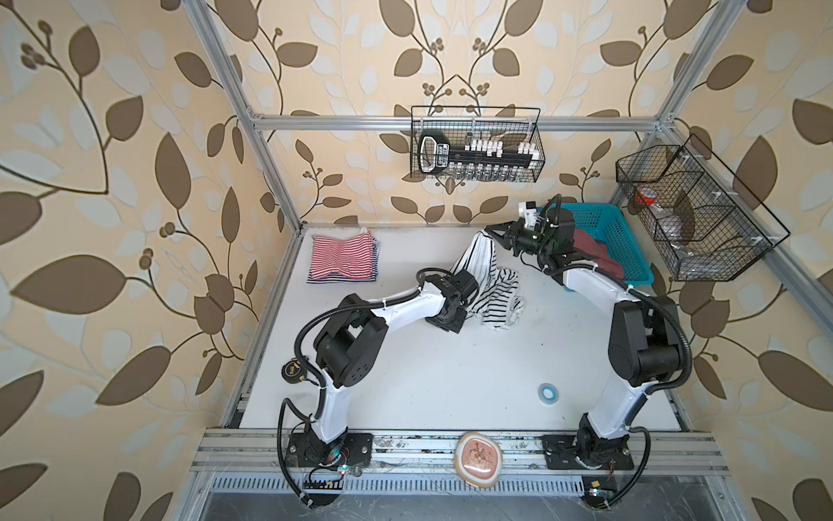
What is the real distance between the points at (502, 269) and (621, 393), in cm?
53.4
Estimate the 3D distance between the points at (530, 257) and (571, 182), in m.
0.468
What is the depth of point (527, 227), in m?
0.824
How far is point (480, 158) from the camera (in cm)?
84.5
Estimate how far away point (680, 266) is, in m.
0.658
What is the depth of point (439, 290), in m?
0.662
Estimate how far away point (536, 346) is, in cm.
93.1
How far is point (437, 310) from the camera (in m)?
0.657
